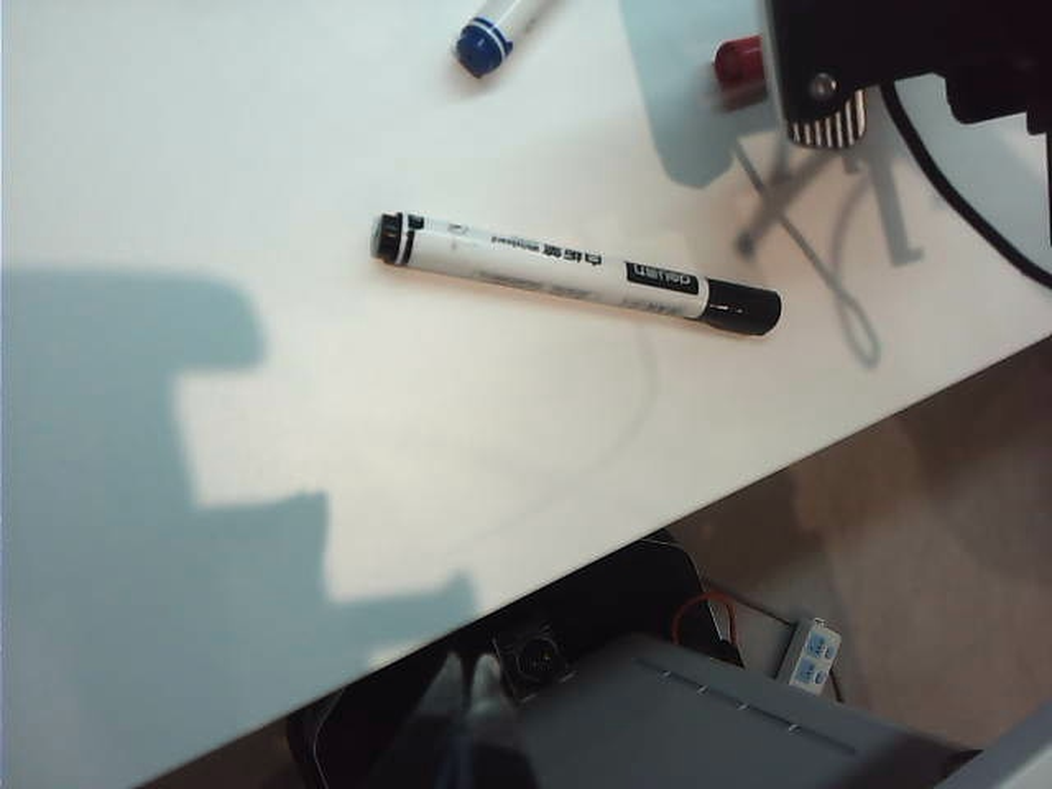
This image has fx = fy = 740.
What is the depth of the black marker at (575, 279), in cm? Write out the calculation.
True size ≈ 1.5 cm
Opposite edges: (572, 296), (581, 249)
Apparent size = √((581 - 572)² + (296 - 249)²) = 48 px
Depth = focal length · true size / apparent size = 740 · 1.5 / 48 = 23.1 cm
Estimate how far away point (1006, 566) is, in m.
1.44
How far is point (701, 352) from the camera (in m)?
0.27
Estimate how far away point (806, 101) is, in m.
0.20
